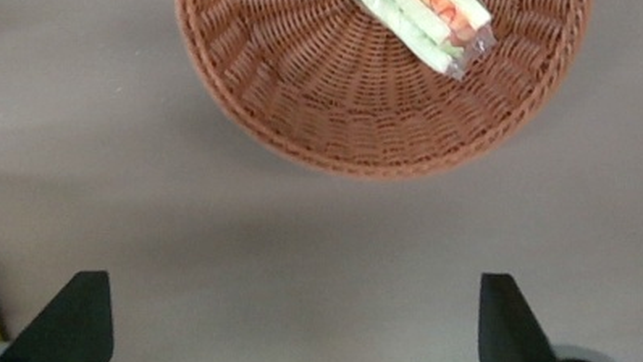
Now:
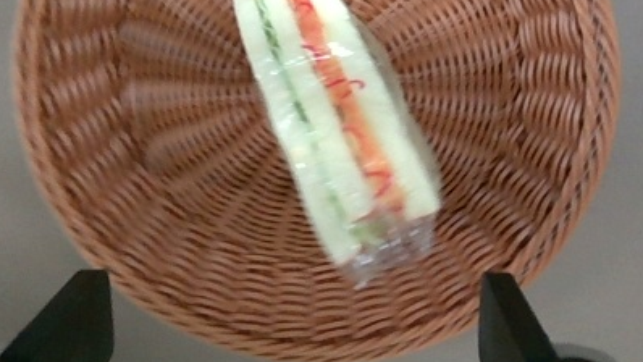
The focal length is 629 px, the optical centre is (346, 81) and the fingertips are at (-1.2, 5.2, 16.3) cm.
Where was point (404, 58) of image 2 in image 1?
out of view
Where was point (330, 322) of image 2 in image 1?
[447, 138]
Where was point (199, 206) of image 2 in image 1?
[330, 95]
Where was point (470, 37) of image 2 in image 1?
out of view
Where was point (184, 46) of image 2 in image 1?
out of view
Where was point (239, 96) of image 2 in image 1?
[332, 7]
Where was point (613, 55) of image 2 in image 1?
out of view
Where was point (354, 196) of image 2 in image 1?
[436, 27]
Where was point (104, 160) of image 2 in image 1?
[258, 84]
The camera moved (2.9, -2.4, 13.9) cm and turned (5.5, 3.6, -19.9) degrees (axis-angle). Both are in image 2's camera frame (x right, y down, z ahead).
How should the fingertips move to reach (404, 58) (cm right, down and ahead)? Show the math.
Same point in image 1: out of view, so can't triangulate
Estimated depth: about 33.5 cm
Right of the camera = (x - centre x) * depth / focal length = (404 - 346) * 33.5 / 629 = 3.1 cm
Down from the camera = (y - centre y) * depth / focal length = (58 - 81) * 33.5 / 629 = -1.2 cm
From the fingertips = (right, down, depth) - fingertips = (3.1, -1.2, 33.5) - (-1.2, 5.2, 16.3) = (4.3, -6.4, 17.2) cm
Is that point where the fingertips would close? no
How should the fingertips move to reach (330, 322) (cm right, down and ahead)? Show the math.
Same point in image 1: (447, 138)
Lens distortion: small
With the camera's turn undone = (447, 138) rotated by (-5.5, -3.6, 19.9) degrees = (373, 222)
Disparity in y = 222 - 322 = -100 px
Pixels from centre = 222 - 81 = 141 px
Depth = (focal length * move down - pixels from centre * move ahead) / disparity = (629 * (-2.4) - 141 * 13.9) / (-100) = (-1509.6 - 1959.9) / (-100) = -3469.5 / (-100) = 34.7 cm
Right of the camera = (x - centre x) * depth / focal length = (330 - 346) * 34.7 / 629 = -0.9 cm
Down from the camera = (y - centre y) * depth / focal length = (322 - 81) * 34.7 / 629 = 13.3 cm
From the fingertips = (right, down, depth) - fingertips = (-0.9, 13.3, 34.7) - (-1.2, 5.2, 16.3) = (0.3, 8.1, 18.4) cm
Is that point where the fingertips would close? no
